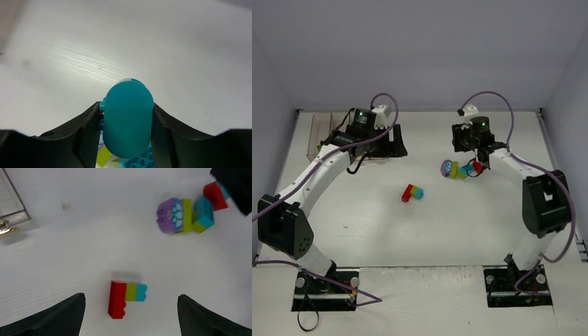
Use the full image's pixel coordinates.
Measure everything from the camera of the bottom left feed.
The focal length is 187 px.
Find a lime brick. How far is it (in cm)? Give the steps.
Position in the image: (186, 214)
Opposite edges: (186, 231), (187, 198)
Size in pixels = √((187 - 186)² + (231 - 198)²) = 33 px
Actual size ≈ 6.1 cm
Depth = focal length × actual size / size in pixels = 187 × 6.1 / 33 = 34.6 cm
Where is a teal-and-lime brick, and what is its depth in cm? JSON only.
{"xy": [204, 211], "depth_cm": 35.8}
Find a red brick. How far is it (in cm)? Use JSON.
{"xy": [214, 195], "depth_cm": 38.6}
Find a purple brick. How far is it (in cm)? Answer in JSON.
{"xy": [169, 215], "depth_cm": 33.8}
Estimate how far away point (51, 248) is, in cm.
29.3
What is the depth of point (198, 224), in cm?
37.2
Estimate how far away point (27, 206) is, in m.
0.274
